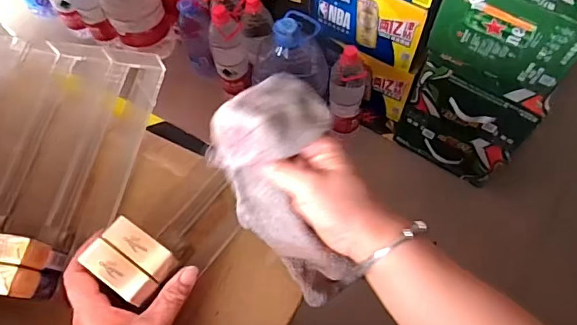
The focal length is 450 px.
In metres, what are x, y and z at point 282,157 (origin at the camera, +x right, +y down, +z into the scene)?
(-0.003, -0.003, 0.343)

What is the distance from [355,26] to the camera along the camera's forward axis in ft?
3.60

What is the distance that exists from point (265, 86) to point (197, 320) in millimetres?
241

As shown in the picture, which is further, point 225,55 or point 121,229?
point 225,55

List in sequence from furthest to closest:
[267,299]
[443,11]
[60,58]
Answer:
[443,11]
[60,58]
[267,299]

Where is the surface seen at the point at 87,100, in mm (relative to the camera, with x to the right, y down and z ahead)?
(-229, -72, 554)

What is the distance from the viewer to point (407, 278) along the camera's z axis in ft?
1.09

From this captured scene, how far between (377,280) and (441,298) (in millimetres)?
51

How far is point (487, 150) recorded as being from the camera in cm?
105.7

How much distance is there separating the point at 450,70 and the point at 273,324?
2.419 feet

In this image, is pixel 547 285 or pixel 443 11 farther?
pixel 547 285

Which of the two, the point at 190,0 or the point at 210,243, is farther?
the point at 190,0

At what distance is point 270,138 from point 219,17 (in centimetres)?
86.1

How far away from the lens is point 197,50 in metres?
1.33

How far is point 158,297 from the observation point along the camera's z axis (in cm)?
39.6

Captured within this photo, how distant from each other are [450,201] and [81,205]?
992 millimetres

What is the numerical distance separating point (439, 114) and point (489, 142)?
5.34 inches

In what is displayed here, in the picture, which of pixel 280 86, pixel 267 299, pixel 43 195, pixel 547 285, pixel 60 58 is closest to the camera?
pixel 280 86

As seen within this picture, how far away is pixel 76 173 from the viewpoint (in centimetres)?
51.7

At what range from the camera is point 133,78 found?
0.56 meters

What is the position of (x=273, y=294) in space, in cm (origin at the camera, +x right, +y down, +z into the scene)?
(-1.3, 13.1, 45.4)

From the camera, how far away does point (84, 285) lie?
395 mm

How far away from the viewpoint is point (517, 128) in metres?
0.96
